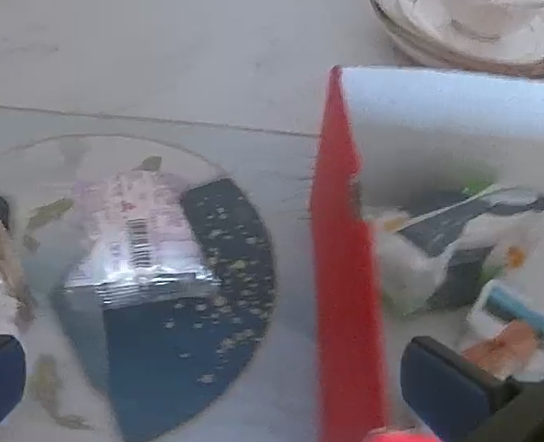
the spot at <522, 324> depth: 321 mm.
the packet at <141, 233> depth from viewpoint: 320 mm.
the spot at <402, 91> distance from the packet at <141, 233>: 167 mm.
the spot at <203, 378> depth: 312 mm.
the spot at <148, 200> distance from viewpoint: 333 mm.
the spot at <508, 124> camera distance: 351 mm.
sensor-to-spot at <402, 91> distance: 333 mm.
